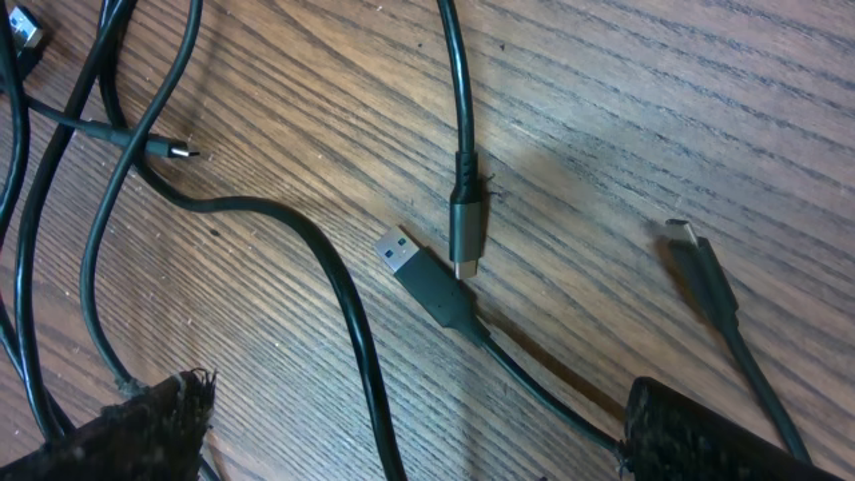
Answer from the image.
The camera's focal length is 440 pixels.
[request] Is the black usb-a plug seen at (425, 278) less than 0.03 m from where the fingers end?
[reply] no
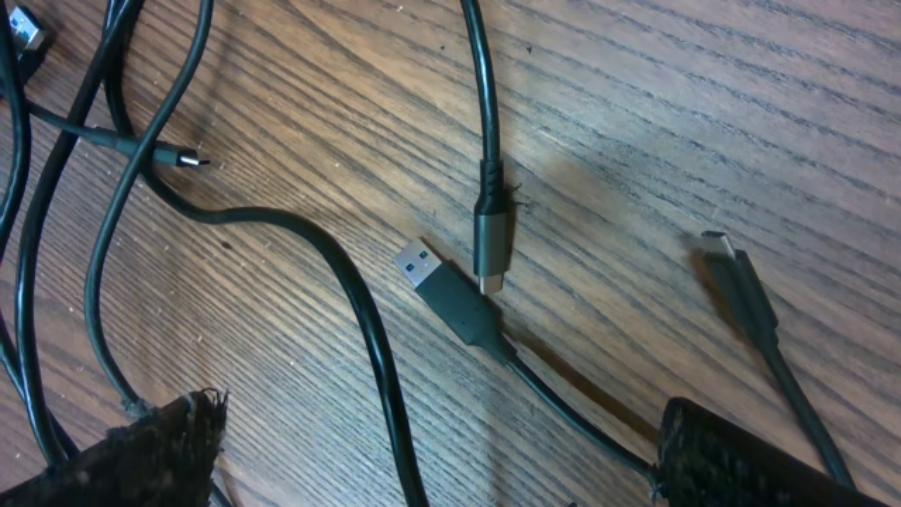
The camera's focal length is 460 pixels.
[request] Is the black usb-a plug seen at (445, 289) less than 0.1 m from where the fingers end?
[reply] yes
